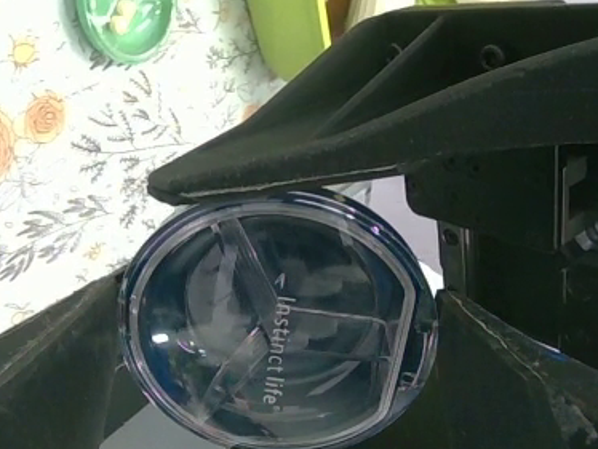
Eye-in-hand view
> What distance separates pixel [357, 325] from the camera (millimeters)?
roughly 145 millimeters
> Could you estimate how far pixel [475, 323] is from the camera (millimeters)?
roughly 117 millimeters
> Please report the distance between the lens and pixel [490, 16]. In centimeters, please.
roughly 14.1 centimeters
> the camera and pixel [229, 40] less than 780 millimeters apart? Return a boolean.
true
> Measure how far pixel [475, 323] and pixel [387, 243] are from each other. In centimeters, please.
roughly 2.8 centimeters
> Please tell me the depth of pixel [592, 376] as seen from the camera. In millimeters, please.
roughly 93 millimeters
